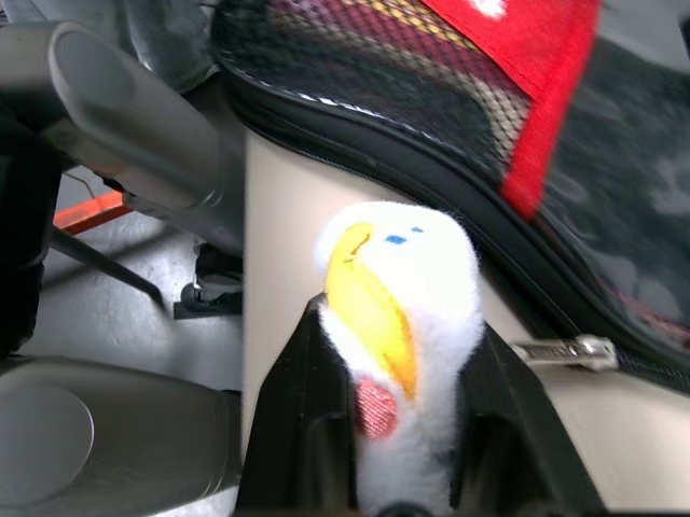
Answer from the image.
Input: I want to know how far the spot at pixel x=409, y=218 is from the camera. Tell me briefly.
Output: Roughly 76 mm from the viewpoint.
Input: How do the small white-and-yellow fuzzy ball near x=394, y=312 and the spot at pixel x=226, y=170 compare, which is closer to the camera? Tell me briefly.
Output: The small white-and-yellow fuzzy ball near x=394, y=312 is closer to the camera.
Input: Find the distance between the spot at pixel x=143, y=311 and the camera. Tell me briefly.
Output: Approximately 888 mm.
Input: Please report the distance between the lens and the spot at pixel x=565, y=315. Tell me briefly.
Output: 107 mm or so.
